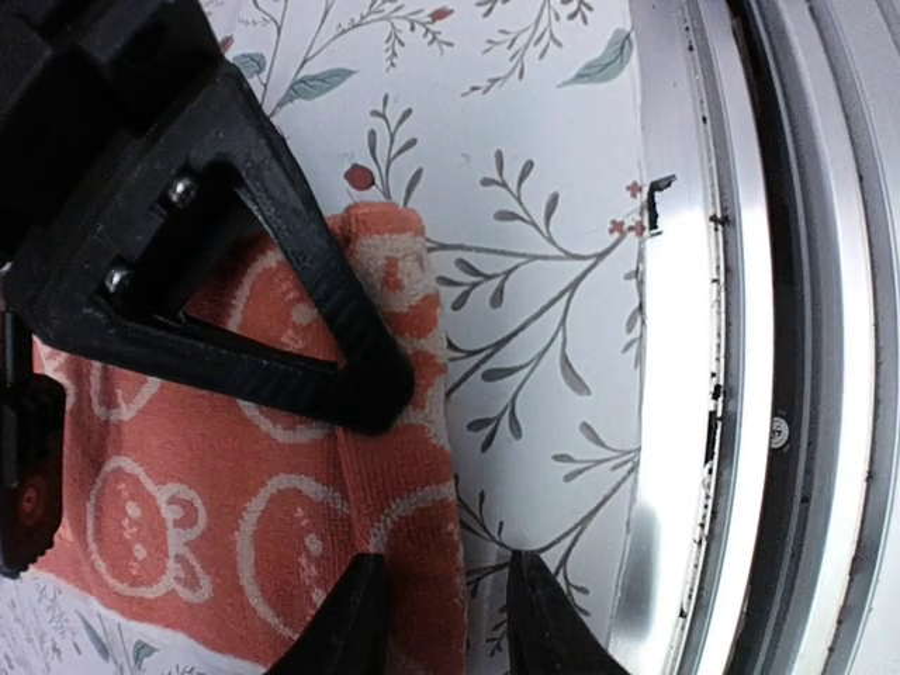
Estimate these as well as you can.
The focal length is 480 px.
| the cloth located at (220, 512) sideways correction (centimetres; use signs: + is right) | -6.4 |
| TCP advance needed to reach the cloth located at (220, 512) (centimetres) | 2.2 |
